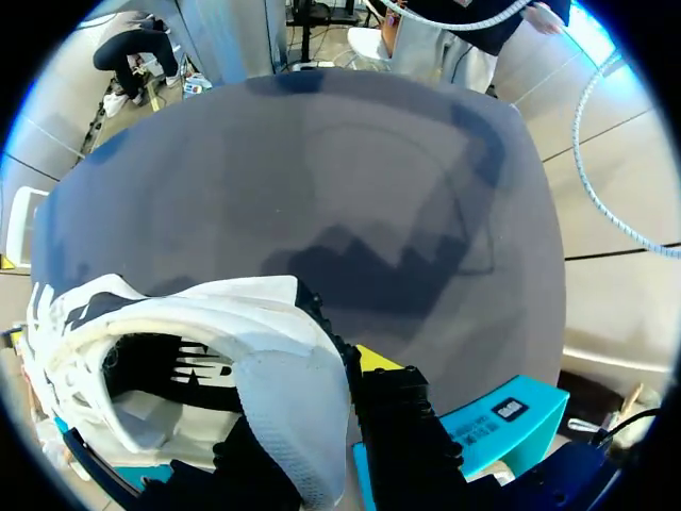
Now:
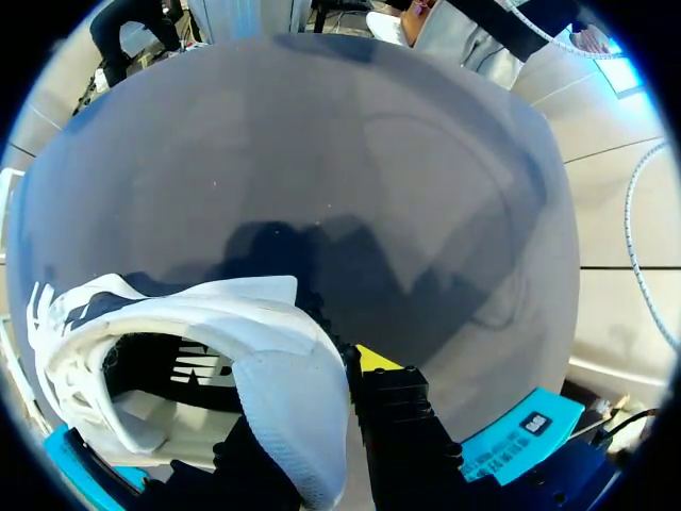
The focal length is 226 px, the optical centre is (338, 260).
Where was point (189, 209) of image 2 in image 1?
[191, 218]
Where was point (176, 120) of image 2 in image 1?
[179, 157]
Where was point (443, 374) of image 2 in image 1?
[384, 343]
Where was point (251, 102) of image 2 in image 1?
[228, 142]
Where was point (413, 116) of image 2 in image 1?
[348, 133]
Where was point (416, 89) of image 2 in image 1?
[355, 109]
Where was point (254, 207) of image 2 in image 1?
[231, 214]
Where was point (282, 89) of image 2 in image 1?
[249, 129]
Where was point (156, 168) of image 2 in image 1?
[168, 192]
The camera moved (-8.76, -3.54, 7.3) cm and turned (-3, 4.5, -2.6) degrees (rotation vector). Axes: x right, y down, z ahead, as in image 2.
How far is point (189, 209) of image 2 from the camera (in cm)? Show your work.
Match in image 1: (191, 218)
Lens distortion: too large to triangulate
Estimated depth ≈ 17.1 cm
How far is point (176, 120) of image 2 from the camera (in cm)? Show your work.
Match in image 1: (179, 157)
Lens distortion: too large to triangulate
Estimated depth ≈ 16.4 cm
